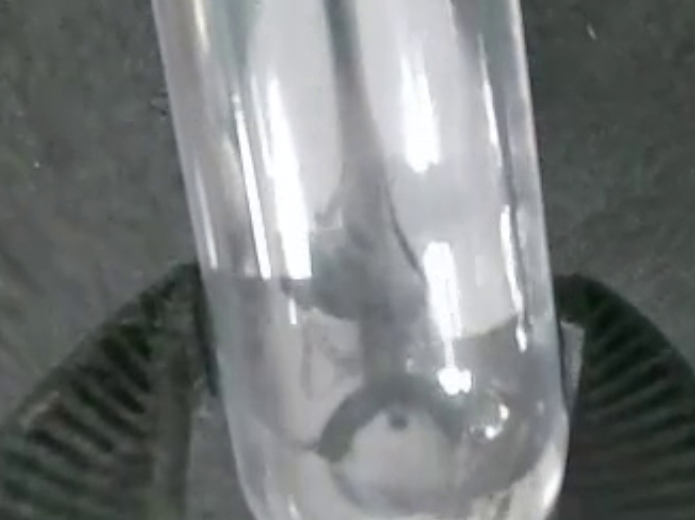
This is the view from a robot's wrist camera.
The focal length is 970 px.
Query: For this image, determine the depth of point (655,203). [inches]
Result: ~6.8 inches.
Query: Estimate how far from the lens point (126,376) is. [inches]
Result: ~4.3 inches.
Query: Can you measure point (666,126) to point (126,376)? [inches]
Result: ~4.1 inches.
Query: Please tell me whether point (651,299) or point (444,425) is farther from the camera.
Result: Point (651,299).
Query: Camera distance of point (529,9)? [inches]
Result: ~6.2 inches.
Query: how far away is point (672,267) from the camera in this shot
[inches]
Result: ~7.1 inches.
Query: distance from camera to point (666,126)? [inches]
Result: ~6.5 inches.
